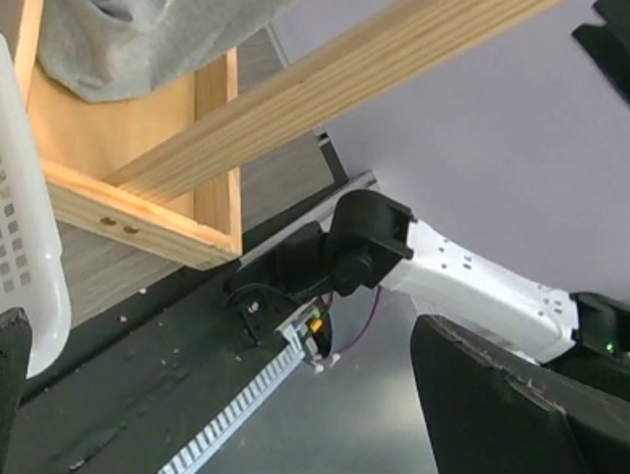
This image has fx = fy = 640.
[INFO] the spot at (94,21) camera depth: 0.484m
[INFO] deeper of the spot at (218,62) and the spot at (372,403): the spot at (372,403)
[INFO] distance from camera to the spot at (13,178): 0.347m
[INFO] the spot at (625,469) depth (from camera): 0.074m
